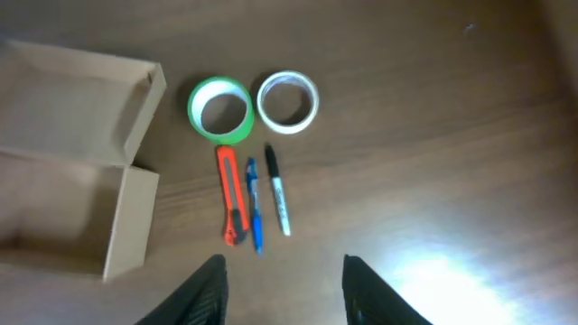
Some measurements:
Operator: What is the Euclidean distance between the spot at pixel (24, 265) and the spot at pixel (225, 106) in inches?
Robot: 13.1 inches
Operator: what is distance of the spot at pixel (24, 265) to the camera
[inches]
Robot: 14.2 inches
Operator: What is the distance between the camera and the spot at pixel (225, 106) in inches?
Robot: 18.3 inches
Operator: quick check: the spot at pixel (382, 287) or the spot at pixel (372, 217) closer to cam?
Robot: the spot at pixel (382, 287)
Operator: What is the distance between the camera and the spot at pixel (426, 190) in inches?
Robot: 18.2 inches
Operator: Estimate the true distance between the spot at pixel (426, 190) and the spot at pixel (22, 63). [inches]
Robot: 25.8 inches
